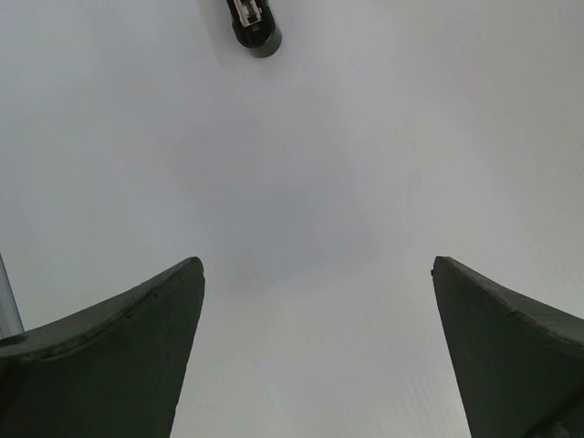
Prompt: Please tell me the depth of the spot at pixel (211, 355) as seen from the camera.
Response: 27.0 cm

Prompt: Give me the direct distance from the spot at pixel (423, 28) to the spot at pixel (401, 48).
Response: 2.0 cm

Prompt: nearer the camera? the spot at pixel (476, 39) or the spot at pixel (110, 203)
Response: the spot at pixel (476, 39)

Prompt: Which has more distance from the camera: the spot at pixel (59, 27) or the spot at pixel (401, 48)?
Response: the spot at pixel (59, 27)

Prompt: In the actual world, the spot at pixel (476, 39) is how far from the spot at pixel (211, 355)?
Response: 27.5 cm

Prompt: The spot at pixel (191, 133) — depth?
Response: 29.0 cm

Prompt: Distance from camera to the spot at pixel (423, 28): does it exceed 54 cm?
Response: nope

